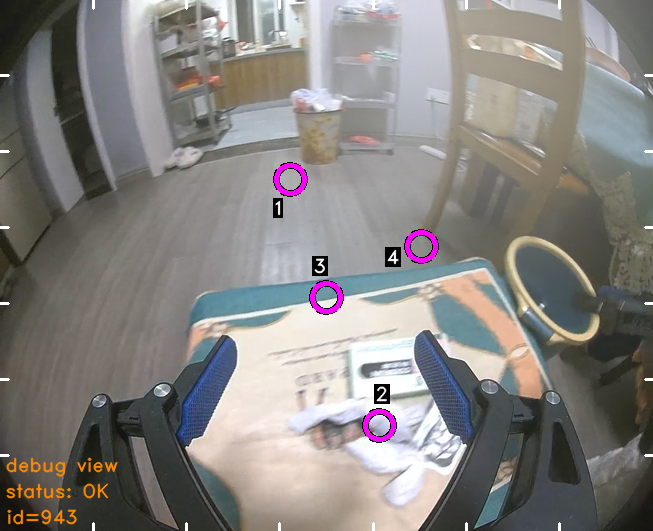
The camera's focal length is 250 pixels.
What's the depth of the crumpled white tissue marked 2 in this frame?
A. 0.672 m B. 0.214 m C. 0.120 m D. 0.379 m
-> B
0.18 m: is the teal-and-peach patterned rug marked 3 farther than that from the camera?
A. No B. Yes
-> B
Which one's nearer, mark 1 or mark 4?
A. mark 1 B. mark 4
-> B
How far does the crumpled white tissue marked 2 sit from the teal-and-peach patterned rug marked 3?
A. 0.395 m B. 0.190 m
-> B
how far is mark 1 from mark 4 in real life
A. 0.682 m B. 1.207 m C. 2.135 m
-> A
